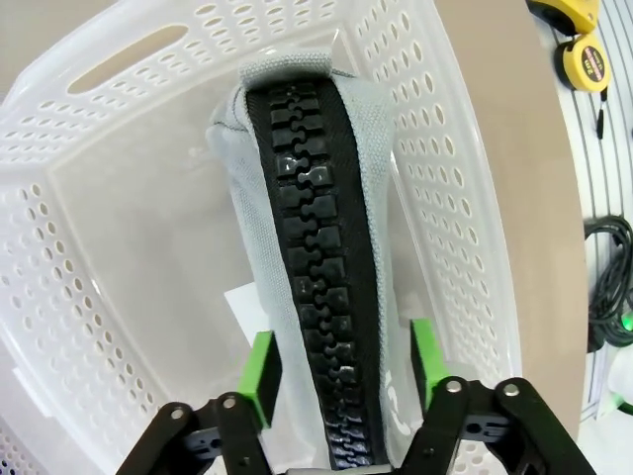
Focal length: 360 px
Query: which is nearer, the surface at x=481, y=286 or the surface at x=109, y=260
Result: The surface at x=481, y=286.
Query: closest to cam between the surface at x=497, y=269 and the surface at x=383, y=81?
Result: The surface at x=497, y=269.
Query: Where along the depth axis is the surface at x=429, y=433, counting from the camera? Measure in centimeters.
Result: About 7.8 cm.
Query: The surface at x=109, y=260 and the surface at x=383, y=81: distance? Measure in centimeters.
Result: About 17.5 cm.
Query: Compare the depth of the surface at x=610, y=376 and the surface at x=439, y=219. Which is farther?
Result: The surface at x=610, y=376.
